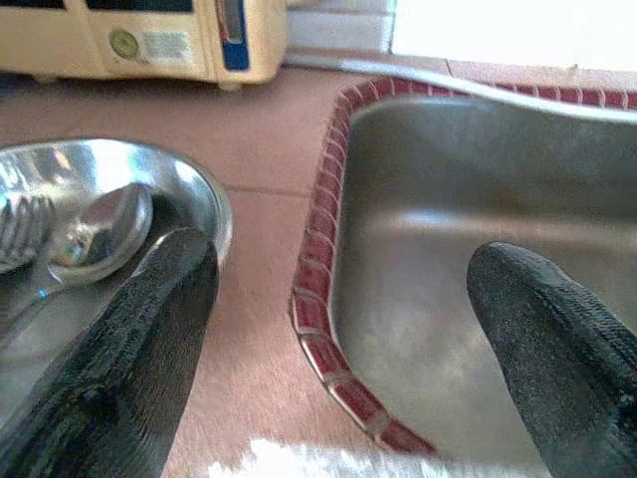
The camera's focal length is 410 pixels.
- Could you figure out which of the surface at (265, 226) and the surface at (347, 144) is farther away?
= surface at (347, 144)
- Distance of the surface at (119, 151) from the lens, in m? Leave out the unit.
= 0.205
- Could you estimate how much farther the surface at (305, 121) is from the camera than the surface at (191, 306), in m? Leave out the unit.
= 0.223
